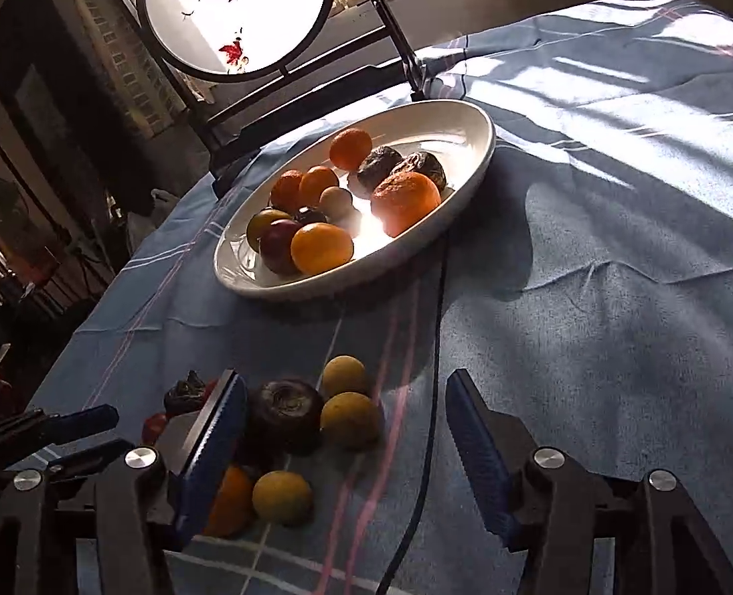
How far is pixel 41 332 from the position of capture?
2.913 meters

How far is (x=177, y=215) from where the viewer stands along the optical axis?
1.978 feet

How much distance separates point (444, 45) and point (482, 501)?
0.755 metres

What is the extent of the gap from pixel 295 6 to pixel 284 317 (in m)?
0.448

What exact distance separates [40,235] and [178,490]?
2721 mm

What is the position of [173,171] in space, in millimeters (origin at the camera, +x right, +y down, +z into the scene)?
(-823, -533, 1561)

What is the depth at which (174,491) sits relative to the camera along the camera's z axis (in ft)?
0.228

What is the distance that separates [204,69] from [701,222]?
0.632 m

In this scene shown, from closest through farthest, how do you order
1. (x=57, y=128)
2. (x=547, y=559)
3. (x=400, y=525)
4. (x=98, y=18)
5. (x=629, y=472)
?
(x=547, y=559), (x=629, y=472), (x=400, y=525), (x=98, y=18), (x=57, y=128)

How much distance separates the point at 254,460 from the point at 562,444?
0.462 ft

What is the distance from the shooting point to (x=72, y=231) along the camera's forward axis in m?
1.798

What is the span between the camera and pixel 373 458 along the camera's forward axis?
176 mm

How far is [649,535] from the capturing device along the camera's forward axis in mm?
52

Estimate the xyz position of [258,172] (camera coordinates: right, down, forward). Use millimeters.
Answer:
(-154, -177, 553)

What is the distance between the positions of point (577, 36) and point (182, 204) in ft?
2.223

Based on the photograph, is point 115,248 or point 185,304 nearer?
point 185,304

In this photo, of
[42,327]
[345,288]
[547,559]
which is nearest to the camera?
[547,559]

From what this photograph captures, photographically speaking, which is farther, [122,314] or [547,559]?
[122,314]

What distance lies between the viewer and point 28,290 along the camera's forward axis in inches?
98.05

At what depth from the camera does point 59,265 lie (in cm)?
214.2

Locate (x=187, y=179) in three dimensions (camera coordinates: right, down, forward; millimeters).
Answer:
(-752, -492, 1564)

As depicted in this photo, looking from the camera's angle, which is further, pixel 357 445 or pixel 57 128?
pixel 57 128

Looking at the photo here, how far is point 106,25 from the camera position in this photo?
3.139 feet
